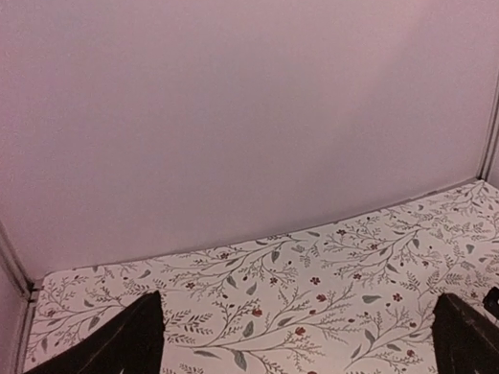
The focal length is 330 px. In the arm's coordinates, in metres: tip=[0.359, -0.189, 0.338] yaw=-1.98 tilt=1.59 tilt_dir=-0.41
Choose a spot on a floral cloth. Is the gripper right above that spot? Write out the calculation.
Floral cloth: at (325, 305)
Going straight down, the gripper lands: below the image
Gap right in the image ≈ 0.054 m
Gap up in the image ≈ 0.270 m
Image right, in the arm's axes = (cos(yaw), sin(yaw)) = (cos(-1.98), sin(-1.98)) = (-0.398, -0.917)
Image up, in the arm's axes = (-sin(yaw), cos(yaw)) = (0.917, -0.398)
Move = gap right × image right + gap up × image up = 0.054 × (-0.398, -0.917) + 0.270 × (0.917, -0.398) = (0.226, -0.157) m
Goal = tip + move = (0.359, -0.189) + (0.226, -0.157) = (0.585, -0.346) m
Length of the move = √(0.226² + (-0.157)²) = 0.275 m
Lined up (within 0.02 m)? 0.275 ≥ 0.02, so no
